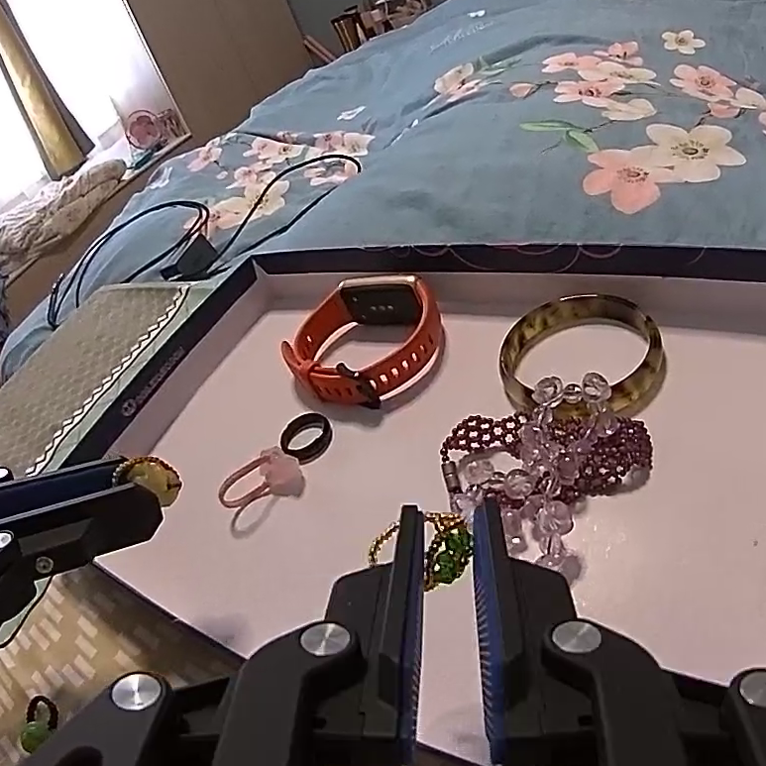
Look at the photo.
Input: In the real world, how wide is the orange smartwatch at (x=392, y=298)?
[A] 6.6 cm [B] 14.6 cm
Output: A
Input: depth of the tray at (x=756, y=512)
[A] 10.9 cm [B] 23.7 cm [C] 16.0 cm
Output: C
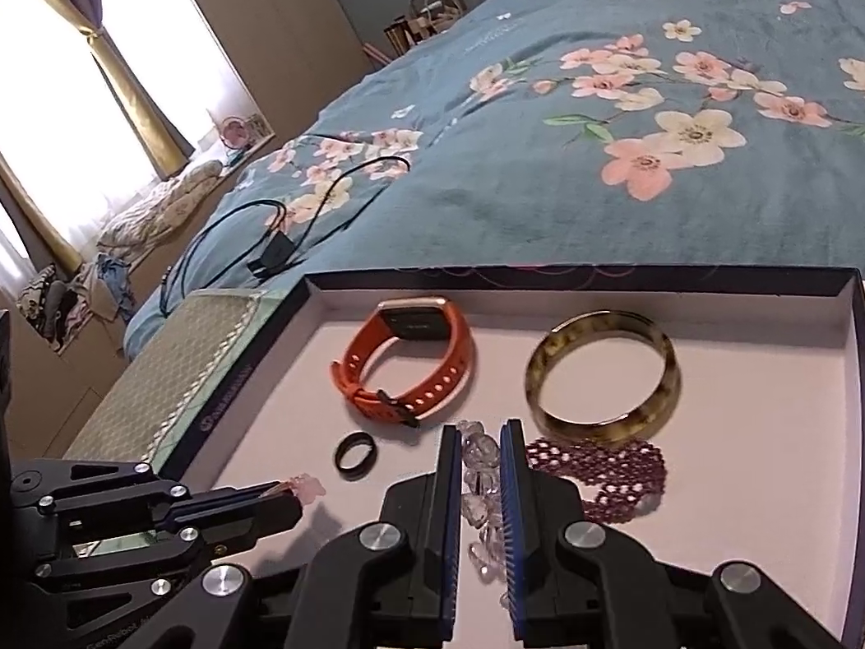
Input: depth of the orange smartwatch at (x=421, y=316)
[A] 24.3 cm [B] 13.5 cm [C] 4.2 cm [D] 7.5 cm
Output: A
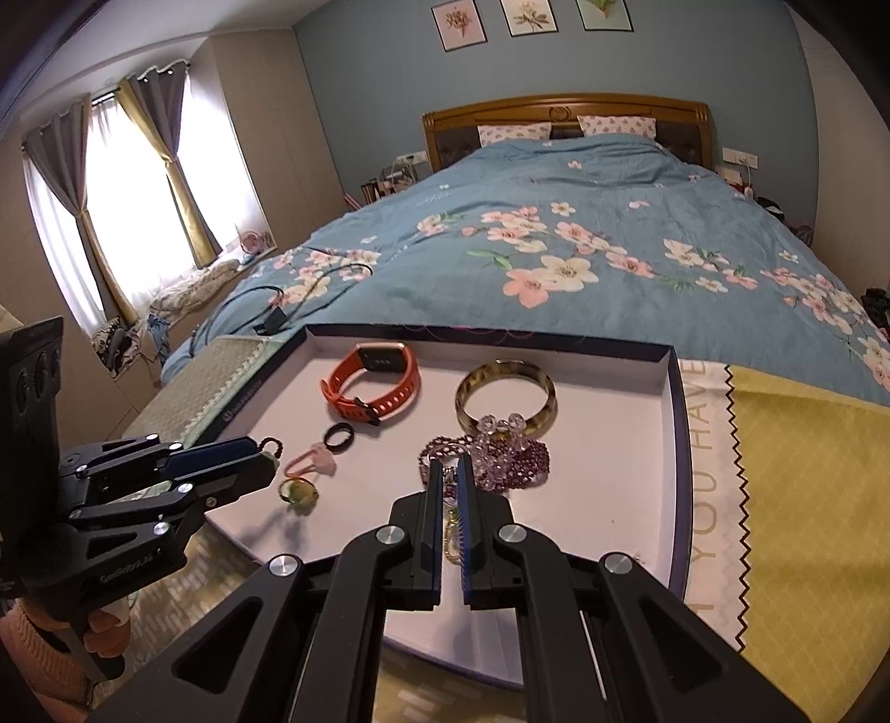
Input: depth of the tray at (x=619, y=485)
[A] 15.2 cm [B] 31.0 cm [C] 44.3 cm [D] 21.7 cm
Output: A
